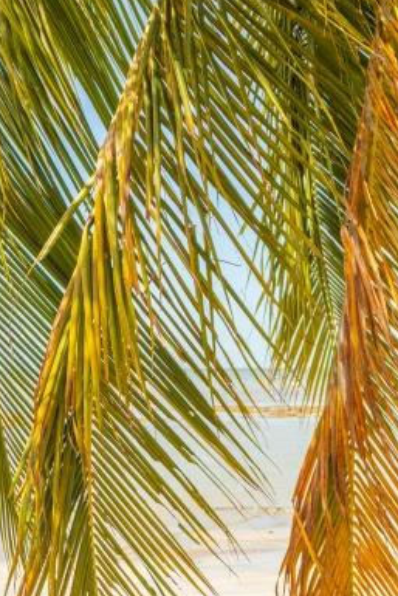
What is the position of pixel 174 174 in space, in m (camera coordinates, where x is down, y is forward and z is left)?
(-0.25, 2.13, 0.05)

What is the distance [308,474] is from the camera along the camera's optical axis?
2021mm

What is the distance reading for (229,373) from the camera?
7.42 ft

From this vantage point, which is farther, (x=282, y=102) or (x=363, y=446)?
(x=282, y=102)

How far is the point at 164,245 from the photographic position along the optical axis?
2100mm

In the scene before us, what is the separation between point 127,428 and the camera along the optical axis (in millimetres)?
2240

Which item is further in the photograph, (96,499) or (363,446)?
(96,499)

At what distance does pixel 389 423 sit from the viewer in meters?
2.08

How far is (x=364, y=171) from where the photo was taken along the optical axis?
1.96 metres

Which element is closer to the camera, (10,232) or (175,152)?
(175,152)

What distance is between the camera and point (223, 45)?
2.14m

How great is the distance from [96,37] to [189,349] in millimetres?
756

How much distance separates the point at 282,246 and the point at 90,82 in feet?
1.99

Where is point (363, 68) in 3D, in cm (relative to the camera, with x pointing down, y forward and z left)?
(-48, 222, -34)

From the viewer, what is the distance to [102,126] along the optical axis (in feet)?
8.21

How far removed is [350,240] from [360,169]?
14 centimetres

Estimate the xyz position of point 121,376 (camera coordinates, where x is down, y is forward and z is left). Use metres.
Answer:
(0.16, 2.01, 0.15)

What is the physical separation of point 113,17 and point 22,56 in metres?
0.22

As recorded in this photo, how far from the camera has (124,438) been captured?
225 centimetres

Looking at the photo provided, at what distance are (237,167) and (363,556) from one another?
80 cm

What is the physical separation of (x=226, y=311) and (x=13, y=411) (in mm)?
762
